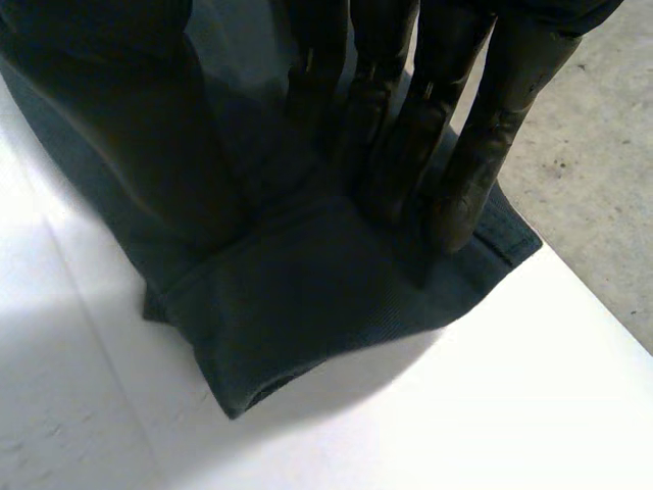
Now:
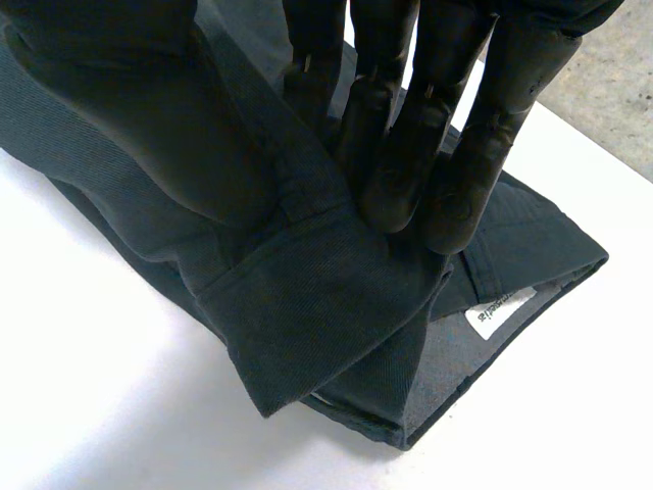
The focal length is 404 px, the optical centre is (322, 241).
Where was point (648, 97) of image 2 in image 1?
[562, 165]
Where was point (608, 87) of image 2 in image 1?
[528, 148]
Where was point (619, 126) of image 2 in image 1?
[533, 189]
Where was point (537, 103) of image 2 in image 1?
hidden
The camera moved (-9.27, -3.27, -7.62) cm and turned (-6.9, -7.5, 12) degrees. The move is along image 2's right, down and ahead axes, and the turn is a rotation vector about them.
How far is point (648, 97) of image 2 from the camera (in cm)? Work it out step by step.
Same point in image 1: (562, 165)
Lens distortion: small
With the camera's turn undone = (562, 165) rotated by (6.9, 7.5, -12) degrees = (621, 42)
Shift in y = 42 - 97 = -55 px
Pixels from centre = 42 - 241 = -199 px
Depth = (focal length * move down - pixels from centre * move ahead) / shift = (404 * (-3.27) - (-199) * (-7.62)) / (-55) = (-1321.08 - 1516.38) / (-55) = -2837.46 / (-55) = 51.6 cm
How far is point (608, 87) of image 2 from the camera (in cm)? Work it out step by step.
Same point in image 1: (528, 148)
Lens distortion: small
With the camera's turn undone = (528, 148) rotated by (6.9, 7.5, -12) degrees = (578, 33)
Shift in y = 33 - 87 = -54 px
Pixels from centre = 33 - 241 = -208 px
Depth = (focal length * move down - pixels from centre * move ahead) / shift = (404 * (-3.27) - (-208) * (-7.62)) / (-54) = (-1321.08 - 1584.96) / (-54) = -2906.04 / (-54) = 53.8 cm
